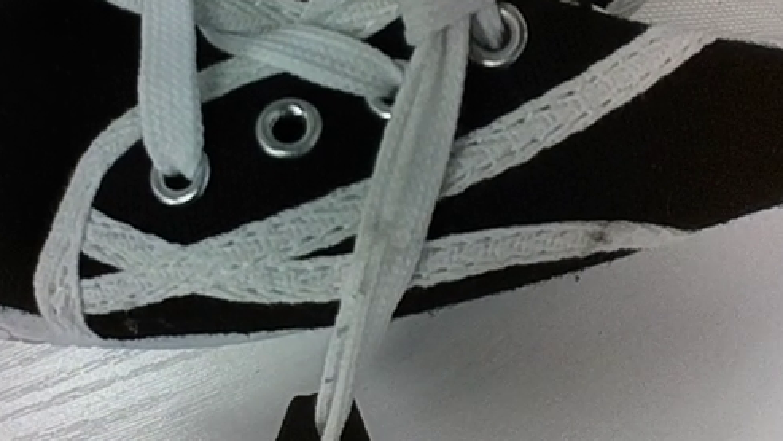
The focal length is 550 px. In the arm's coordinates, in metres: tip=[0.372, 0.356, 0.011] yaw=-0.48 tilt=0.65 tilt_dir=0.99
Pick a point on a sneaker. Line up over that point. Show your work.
Sneaker: pixel (546, 59)
Going straight down, the gripper lands at: (318, 396)
Gap right in the picture: about 0.023 m
Gap up in the picture: about 0.054 m
Picture right, in the arm's axes = (cos(yaw), sin(yaw)) = (cos(-0.48), sin(-0.48)) = (0.887, -0.462)
Picture up, in the arm's axes = (-sin(yaw), cos(yaw)) = (0.462, 0.887)
Move = gap right * picture right + gap up * picture up = 0.023 * (0.887, -0.462) + 0.054 * (0.462, 0.887) = (0.045, 0.037) m
Goal = tip + move = (0.372, 0.356) + (0.045, 0.037) = (0.417, 0.393) m
Length of the move = sqrt(0.045^2 + 0.037^2) = 0.058 m
Already lined up (within 0.02 m)? 0.058 >= 0.02, so no
